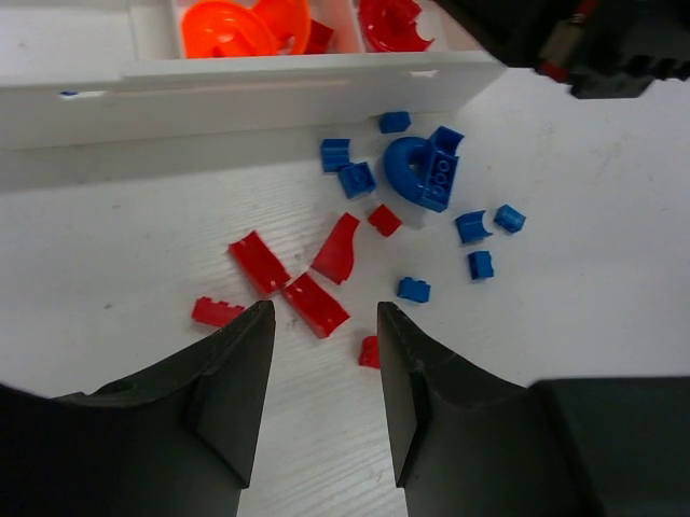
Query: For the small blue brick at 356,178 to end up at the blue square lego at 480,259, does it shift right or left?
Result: right
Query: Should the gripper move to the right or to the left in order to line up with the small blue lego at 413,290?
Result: right
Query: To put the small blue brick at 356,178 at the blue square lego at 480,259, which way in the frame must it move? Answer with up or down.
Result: down
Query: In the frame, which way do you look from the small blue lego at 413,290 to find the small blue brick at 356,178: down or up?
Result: up
